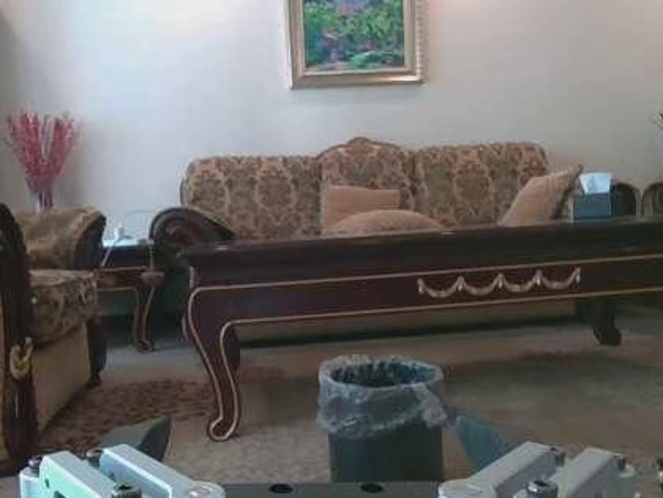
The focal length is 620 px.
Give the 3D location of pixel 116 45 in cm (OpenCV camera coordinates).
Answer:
(-127.0, -119.7, 363.5)

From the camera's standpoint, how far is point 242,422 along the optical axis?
5.801ft

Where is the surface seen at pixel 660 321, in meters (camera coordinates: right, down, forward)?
(1.538, 0.345, 3.022)

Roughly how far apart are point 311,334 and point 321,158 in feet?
3.985

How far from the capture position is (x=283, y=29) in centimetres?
378.3

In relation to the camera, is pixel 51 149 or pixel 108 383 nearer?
pixel 108 383

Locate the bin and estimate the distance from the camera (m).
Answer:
(381, 418), 1.086 m

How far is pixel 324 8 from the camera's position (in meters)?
3.801

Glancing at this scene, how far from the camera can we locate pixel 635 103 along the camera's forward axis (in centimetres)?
411.5

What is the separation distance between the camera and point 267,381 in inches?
87.61

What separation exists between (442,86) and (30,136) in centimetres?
243.4

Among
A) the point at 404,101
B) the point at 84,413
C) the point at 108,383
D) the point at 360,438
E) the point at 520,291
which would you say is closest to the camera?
the point at 360,438

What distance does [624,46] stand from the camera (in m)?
4.100

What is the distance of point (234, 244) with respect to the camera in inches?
63.74

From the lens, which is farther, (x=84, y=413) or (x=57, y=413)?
(x=84, y=413)

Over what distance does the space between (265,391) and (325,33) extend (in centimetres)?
246.7

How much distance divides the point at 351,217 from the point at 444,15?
1.602 meters

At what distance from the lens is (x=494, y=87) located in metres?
3.983
